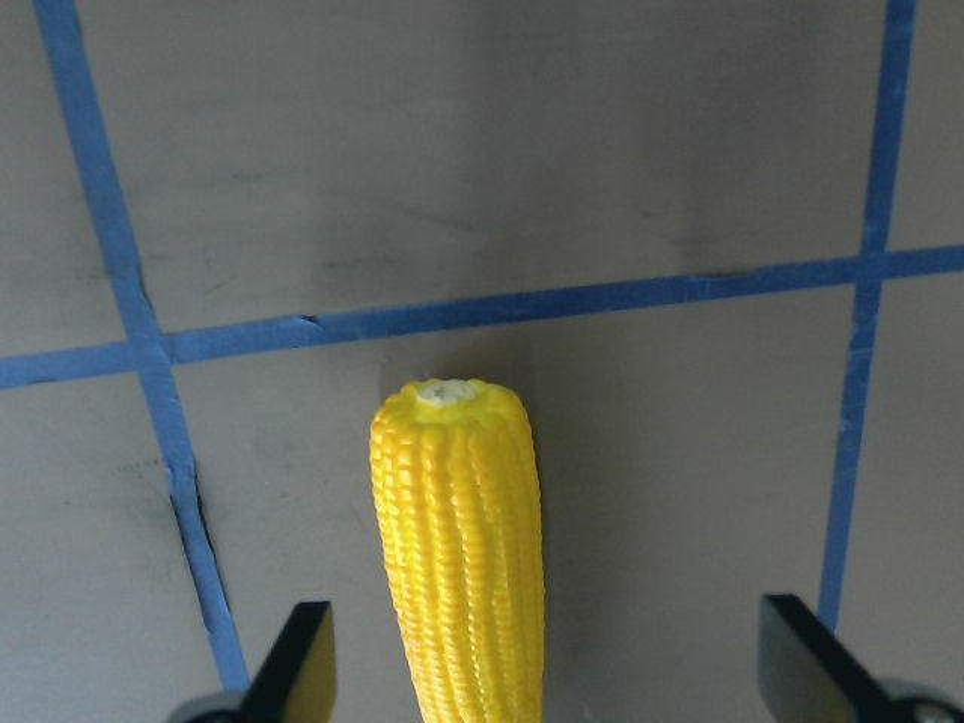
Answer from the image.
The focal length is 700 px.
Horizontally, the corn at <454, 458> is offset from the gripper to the left.
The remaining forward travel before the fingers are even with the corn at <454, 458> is 4.1 centimeters.
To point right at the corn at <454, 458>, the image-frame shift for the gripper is up.
